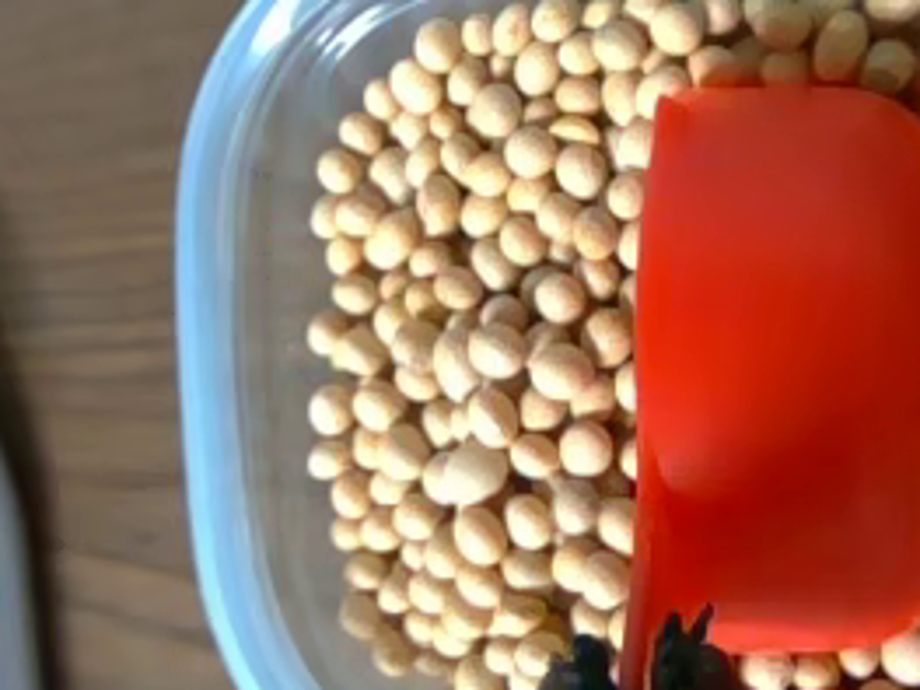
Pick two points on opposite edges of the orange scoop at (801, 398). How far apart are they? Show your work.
True size ≈ 5.7 cm
Edge pixels: (793, 648), (813, 88)
Size in the image = √((813 - 793)² + (648 - 88)²) = 560 px
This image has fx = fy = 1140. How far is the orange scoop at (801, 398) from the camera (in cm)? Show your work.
Distance from the camera = focal length × true size / size in the image = 1140 × 5.7 / 560 = 11.6 cm
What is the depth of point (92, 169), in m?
0.263
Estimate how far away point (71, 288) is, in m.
0.269
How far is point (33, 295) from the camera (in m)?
0.276
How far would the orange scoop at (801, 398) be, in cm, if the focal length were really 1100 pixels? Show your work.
Distance from the camera = focal length × true size / size in the image = 1100 × 5.7 / 560 = 11.2 cm
